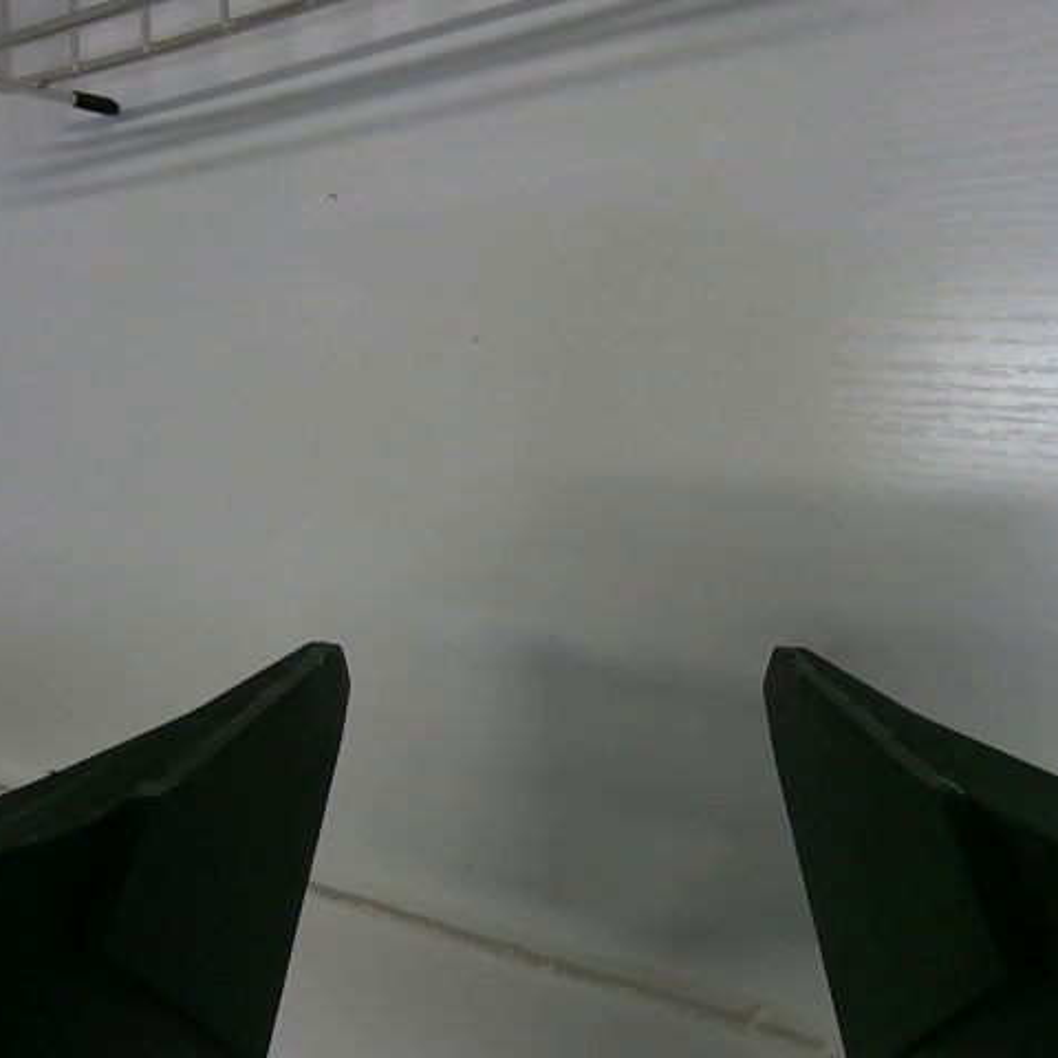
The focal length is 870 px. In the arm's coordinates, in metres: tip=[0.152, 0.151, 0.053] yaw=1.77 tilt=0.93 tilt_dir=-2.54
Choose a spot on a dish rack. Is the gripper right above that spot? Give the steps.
Dish rack: pixel (31, 78)
Where the gripper would land: (685, 622)
Offset right in the image ≈ -0.230 m
Offset up in the image ≈ 0.180 m
Image right, in the arm's axes = (cos(yaw), sin(yaw)) = (cos(1.77), sin(1.77)) = (-0.198, 0.980)
Image up, in the arm's axes = (-sin(yaw), cos(yaw)) = (-0.980, -0.198)
Move = offset right × image right + offset up × image up = -0.230 × (-0.198, 0.980) + 0.180 × (-0.980, -0.198) = (-0.131, -0.261) m
Goal = tip + move = (0.152, 0.151) + (-0.131, -0.261) = (0.021, -0.110) m
Distance to move = √((-0.131)² + (-0.261)²) = 0.292 m
Lined up (within 0.02 m)? 0.292 ≥ 0.02, so no
